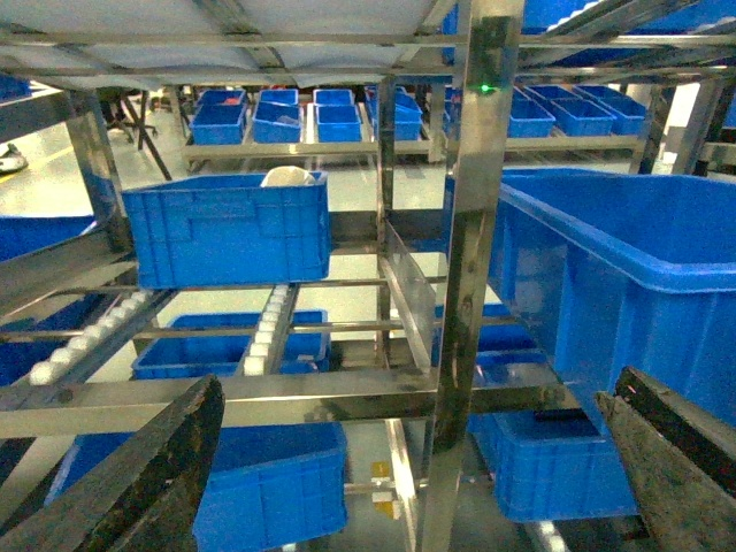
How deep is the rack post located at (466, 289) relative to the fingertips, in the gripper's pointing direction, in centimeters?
29.3 cm
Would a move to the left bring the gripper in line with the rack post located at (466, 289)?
no
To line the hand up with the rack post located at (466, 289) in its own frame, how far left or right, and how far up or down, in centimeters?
right: 7.1 cm; down: 14.8 cm
